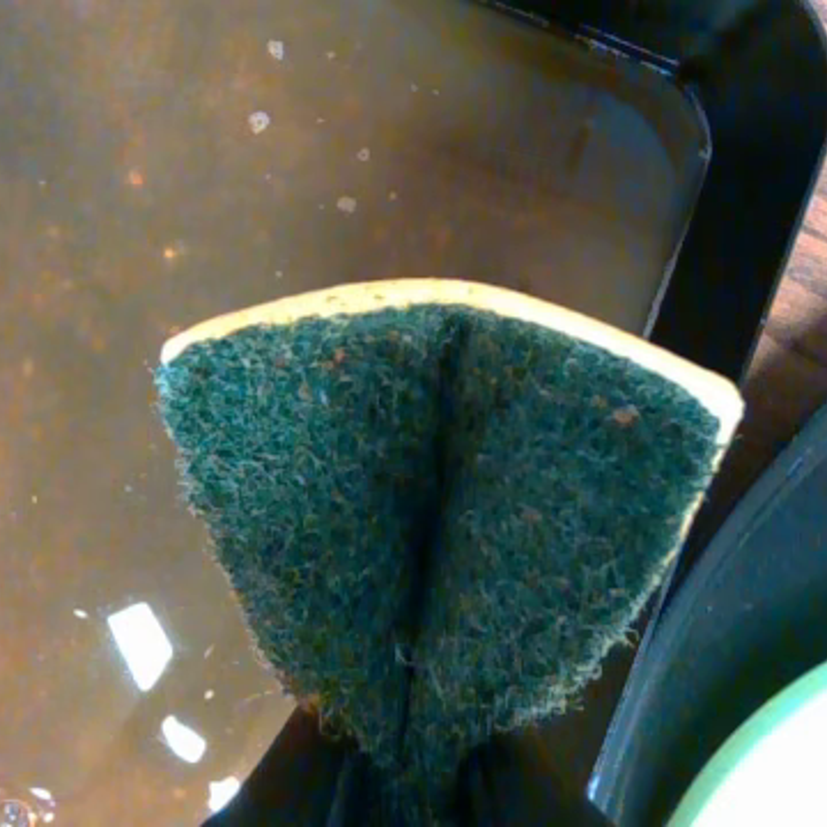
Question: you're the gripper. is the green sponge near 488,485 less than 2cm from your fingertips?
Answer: no

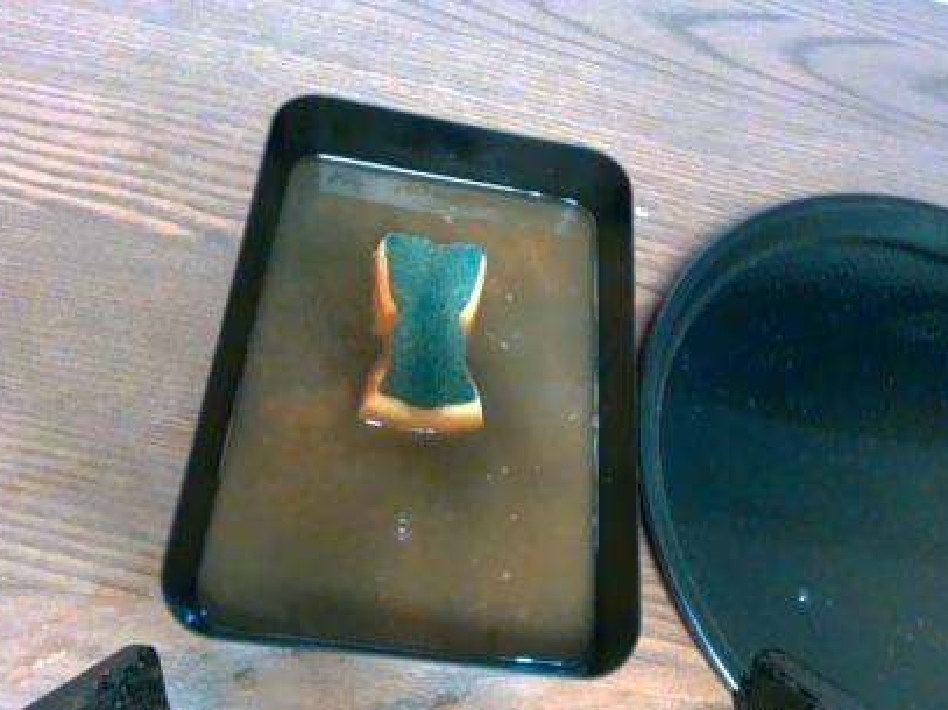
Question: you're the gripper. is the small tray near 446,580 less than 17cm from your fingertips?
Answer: no

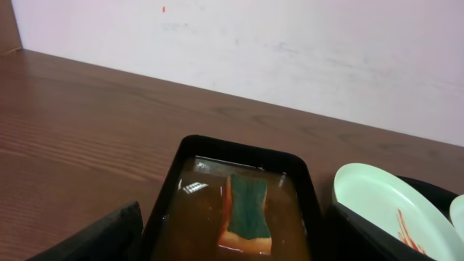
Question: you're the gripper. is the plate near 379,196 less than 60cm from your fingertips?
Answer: yes

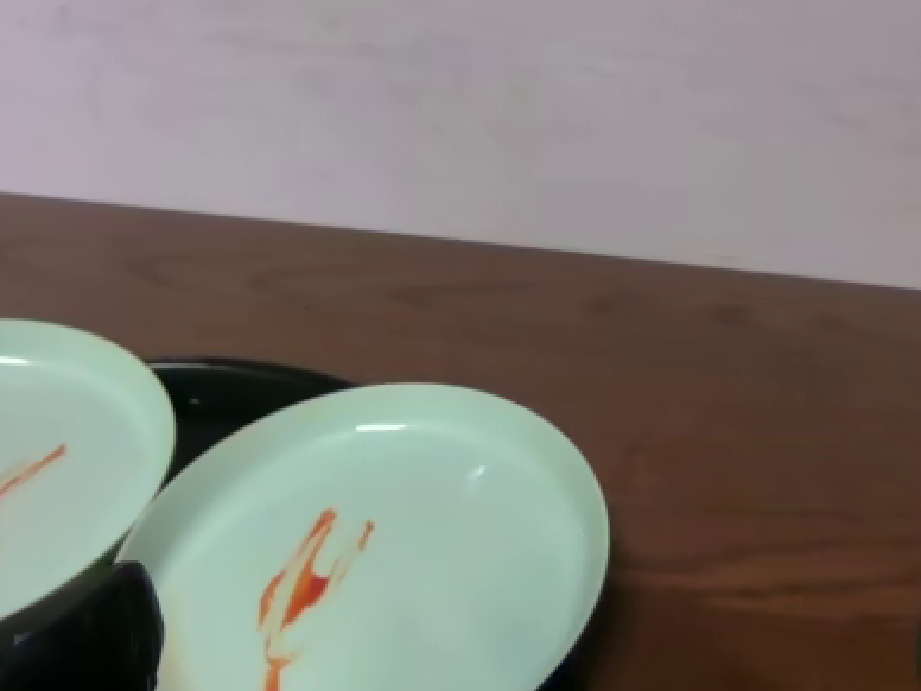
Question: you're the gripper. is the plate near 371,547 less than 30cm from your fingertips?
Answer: yes

